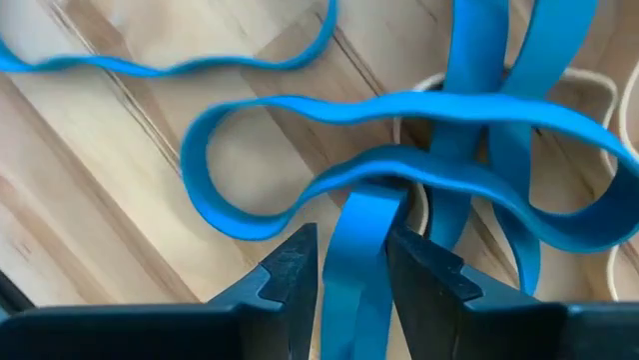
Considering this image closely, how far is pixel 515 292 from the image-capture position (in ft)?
0.204

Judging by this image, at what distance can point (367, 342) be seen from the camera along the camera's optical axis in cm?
13.6

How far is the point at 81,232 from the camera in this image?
0.523 ft

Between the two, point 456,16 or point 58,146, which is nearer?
point 456,16

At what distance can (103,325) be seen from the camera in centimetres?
3.4

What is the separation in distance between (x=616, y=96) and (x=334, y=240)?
0.092m

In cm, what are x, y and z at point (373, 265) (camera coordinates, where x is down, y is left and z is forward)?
(2.7, -1.6, 10.4)

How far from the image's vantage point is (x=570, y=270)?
0.394 ft

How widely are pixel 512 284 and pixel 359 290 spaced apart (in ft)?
0.199

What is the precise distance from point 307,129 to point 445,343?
0.085 m

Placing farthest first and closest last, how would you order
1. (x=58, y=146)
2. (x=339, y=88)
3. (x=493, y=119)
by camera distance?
(x=58, y=146) > (x=339, y=88) > (x=493, y=119)

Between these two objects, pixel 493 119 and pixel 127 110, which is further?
pixel 127 110

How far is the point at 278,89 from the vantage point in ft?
0.396

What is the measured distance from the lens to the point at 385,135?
119mm

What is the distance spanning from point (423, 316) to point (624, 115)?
0.083 metres

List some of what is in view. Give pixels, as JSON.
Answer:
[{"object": "blue rubber band", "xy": [368, 225]}]

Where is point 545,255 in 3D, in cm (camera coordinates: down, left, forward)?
(2.8, -8.3, 12.1)

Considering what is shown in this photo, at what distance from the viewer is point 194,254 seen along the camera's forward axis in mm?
151
